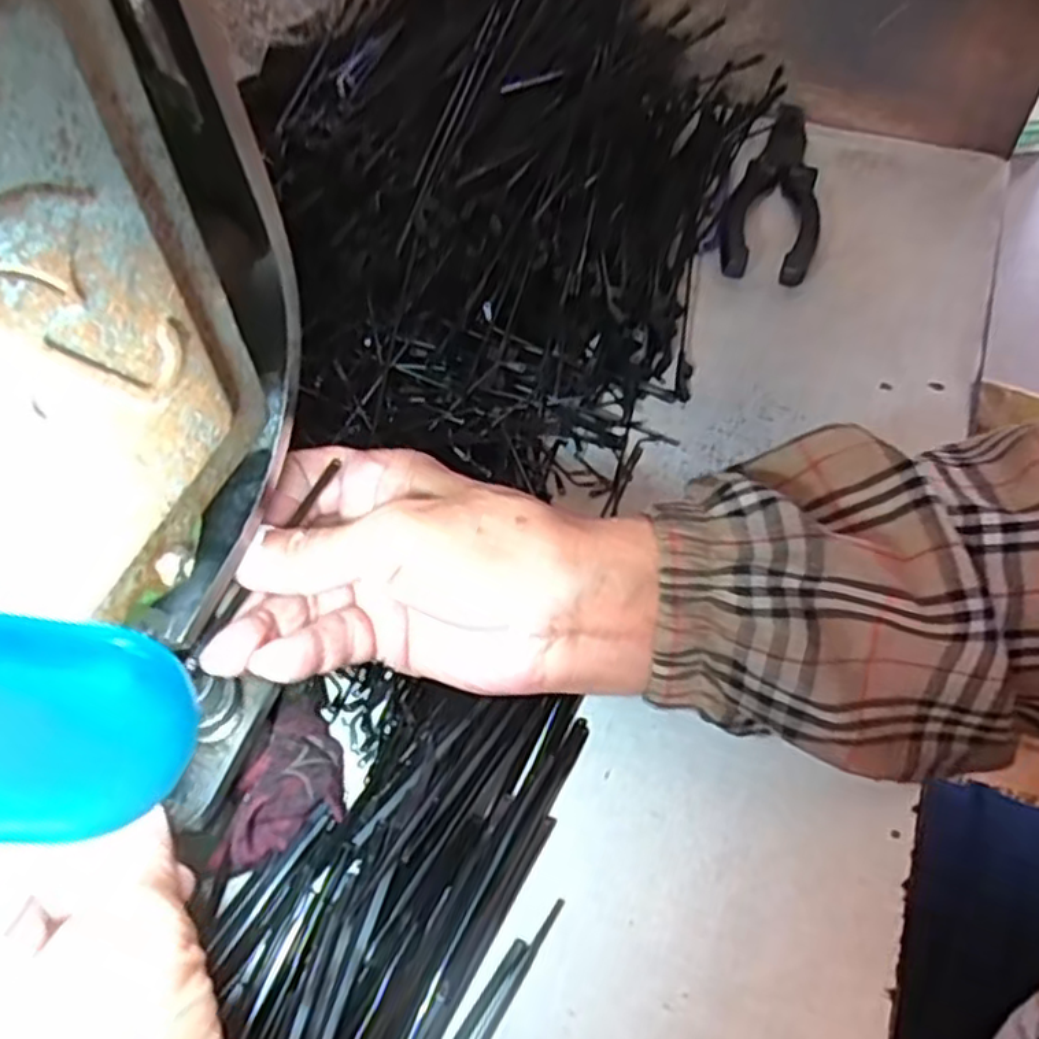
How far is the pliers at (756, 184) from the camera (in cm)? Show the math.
Edges: (803, 111), (778, 280)
Real span across the view ≈ 9.7 cm
Apparent span = √((803 − 778)² + (280 − 111)²) = 171 px
Focal length ≈ 850 px
Depth = focal length × real span ÷ apparent span = 850 × 9.7 ÷ 171 = 48.2 cm
